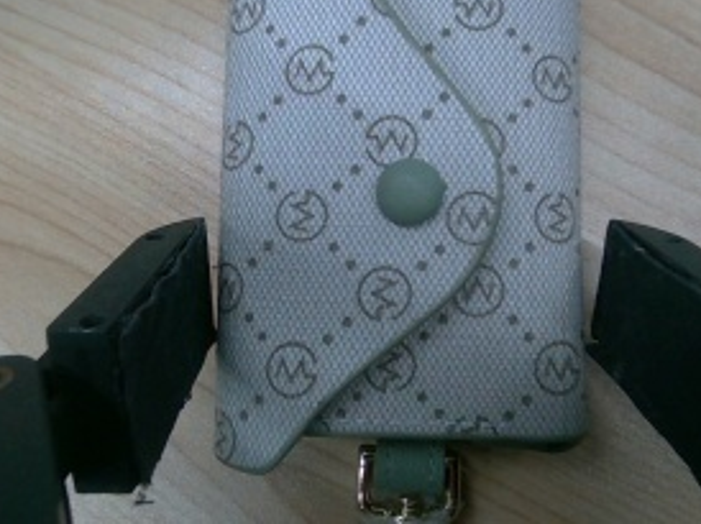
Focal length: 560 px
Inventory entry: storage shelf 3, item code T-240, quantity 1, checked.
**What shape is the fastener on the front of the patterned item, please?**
Round, like a dome

**What does the snap button at x=402, y=185 measure across in cm? No need to be exact.**
About 1 cm.

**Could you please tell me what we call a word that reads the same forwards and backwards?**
A palindrome

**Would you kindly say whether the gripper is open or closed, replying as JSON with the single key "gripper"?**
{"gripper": "open"}

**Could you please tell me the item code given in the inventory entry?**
The item code is T-240.

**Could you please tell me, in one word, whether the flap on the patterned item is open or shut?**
Shut

